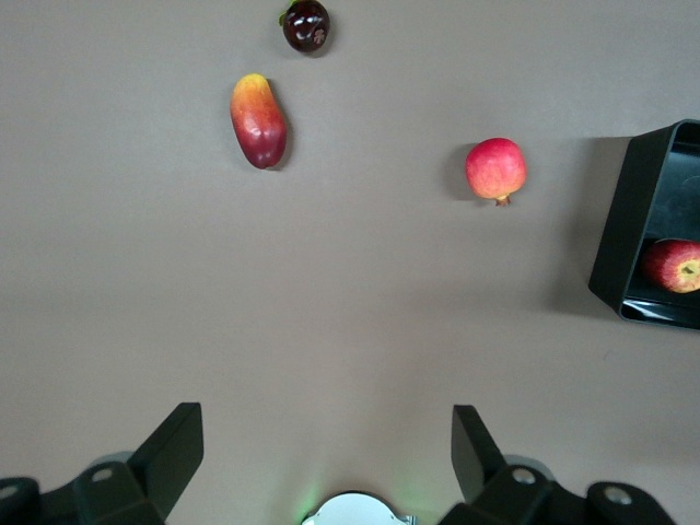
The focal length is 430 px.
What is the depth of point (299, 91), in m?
0.588
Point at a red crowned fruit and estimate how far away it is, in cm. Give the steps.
Pixel: (494, 166)
Edge pixels: (477, 195), (514, 143)
Span in the image = sqrt((514 - 477)^2 + (195 - 143)^2) = 64 px
True span ≈ 7.7 cm
Depth = focal length * true span / span in the image = 430 * 7.7 / 64 = 51.7 cm
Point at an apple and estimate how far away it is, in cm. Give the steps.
Pixel: (669, 261)
Edge pixels: (669, 238), (669, 290)
Span in the image = 290 - 238 = 52 px
True span ≈ 6.7 cm
Depth = focal length * true span / span in the image = 430 * 6.7 / 52 = 55.4 cm
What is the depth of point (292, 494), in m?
0.737
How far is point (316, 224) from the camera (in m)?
0.628
